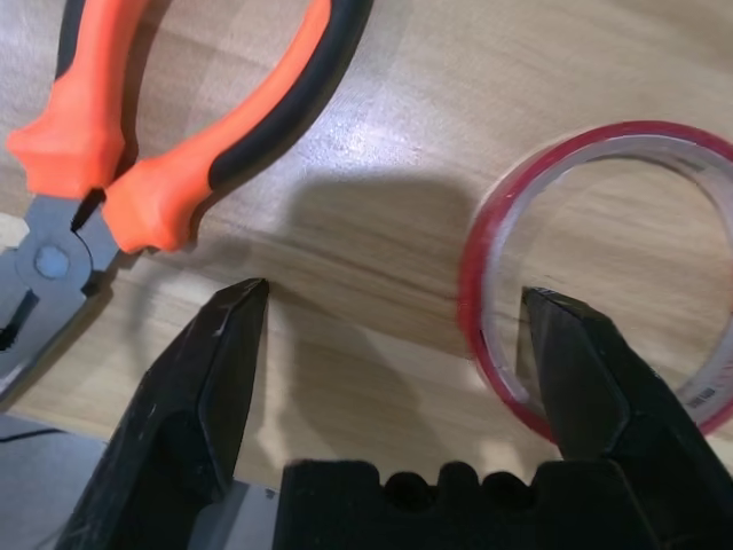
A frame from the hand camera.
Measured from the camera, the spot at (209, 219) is 12.8 cm away.
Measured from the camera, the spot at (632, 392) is 7.9 cm away.
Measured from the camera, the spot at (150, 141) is 12.4 cm away.
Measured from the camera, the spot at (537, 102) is 12.5 cm away.
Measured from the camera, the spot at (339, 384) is 13.5 cm away.
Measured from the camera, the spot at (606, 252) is 13.1 cm away.
